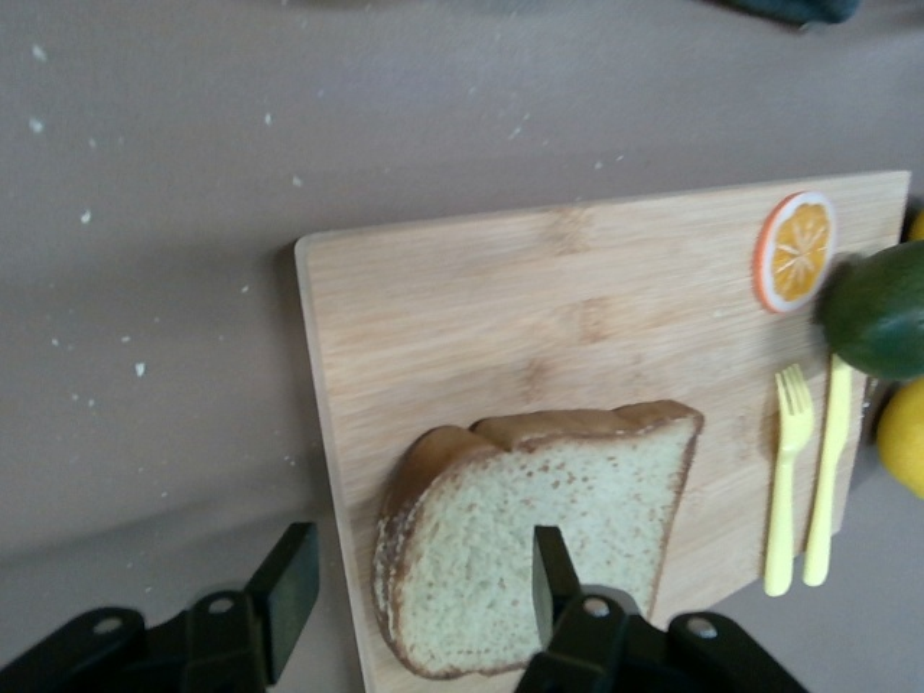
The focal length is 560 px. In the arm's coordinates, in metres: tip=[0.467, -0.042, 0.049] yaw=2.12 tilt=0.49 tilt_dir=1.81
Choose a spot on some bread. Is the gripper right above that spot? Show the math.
Bread: pixel (595, 472)
Where the gripper would land: (391, 503)
Error right in the picture ≈ 0.083 m
Error up in the picture ≈ -0.005 m (measured in the arm's xy plane; from this camera angle, the point appears above the landing spot)
Picture right, in the arm's axes = (cos(yaw), sin(yaw)) = (cos(2.12), sin(2.12)) = (-0.522, 0.853)
Picture up, in the arm's axes = (-sin(yaw), cos(yaw)) = (-0.853, -0.522)
Move = error right × picture right + error up × picture up = 0.083 × (-0.522, 0.853) + (-0.005) × (-0.853, -0.522) = (-0.039, 0.073) m
Goal = tip + move = (0.467, -0.042) + (-0.039, 0.073) = (0.428, 0.031) m
Length of the move = √((-0.039)² + 0.073²) = 0.083 m
Lined up (within 0.02 m)? 0.083 ≥ 0.02, so no
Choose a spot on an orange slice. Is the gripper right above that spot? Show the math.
Orange slice: pixel (794, 253)
Where the gripper would land: (391, 503)
Error right in the picture ≈ 0.207 m
Error up in the picture ≈ 0.075 m
Picture right, in the arm's axes = (cos(yaw), sin(yaw)) = (cos(2.12), sin(2.12)) = (-0.522, 0.853)
Picture up, in the arm's axes = (-sin(yaw), cos(yaw)) = (-0.853, -0.522)
Move = error right × picture right + error up × picture up = 0.207 × (-0.522, 0.853) + 0.075 × (-0.853, -0.522) = (-0.172, 0.137) m
Goal = tip + move = (0.467, -0.042) + (-0.172, 0.137) = (0.295, 0.095) m
Length of the move = √((-0.172)² + 0.137²) = 0.220 m
Lined up (within 0.02 m)? 0.220 ≥ 0.02, so no
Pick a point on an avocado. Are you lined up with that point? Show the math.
Avocado: pixel (871, 303)
Where the gripper would land: (391, 503)
Error right in the picture ≈ 0.229 m
Error up in the picture ≈ 0.053 m
Picture right, in the arm's axes = (cos(yaw), sin(yaw)) = (cos(2.12), sin(2.12)) = (-0.522, 0.853)
Picture up, in the arm's axes = (-sin(yaw), cos(yaw)) = (-0.853, -0.522)
Move = error right × picture right + error up × picture up = 0.229 × (-0.522, 0.853) + 0.053 × (-0.853, -0.522) = (-0.165, 0.168) m
Goal = tip + move = (0.467, -0.042) + (-0.165, 0.168) = (0.302, 0.126) m
Length of the move = √((-0.165)² + 0.168²) = 0.235 m
Lined up (within 0.02 m)? 0.235 ≥ 0.02, so no
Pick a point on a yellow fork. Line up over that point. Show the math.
Yellow fork: pixel (797, 417)
Where the gripper would land: (391, 503)
Error right in the picture ≈ 0.225 m
Error up in the picture ≈ -0.012 m (measured in the arm's xy plane; from this camera angle, the point appears above the landing spot)
Picture right, in the arm's axes = (cos(yaw), sin(yaw)) = (cos(2.12), sin(2.12)) = (-0.522, 0.853)
Picture up, in the arm's axes = (-sin(yaw), cos(yaw)) = (-0.853, -0.522)
Move = error right × picture right + error up × picture up = 0.225 × (-0.522, 0.853) + (-0.012) × (-0.853, -0.522) = (-0.107, 0.198) m
Goal = tip + move = (0.467, -0.042) + (-0.107, 0.198) = (0.360, 0.156) m
Length of the move = √((-0.107)² + 0.198²) = 0.225 m
Lined up before the move (within 0.02 m)? 0.225 ≥ 0.02, so no
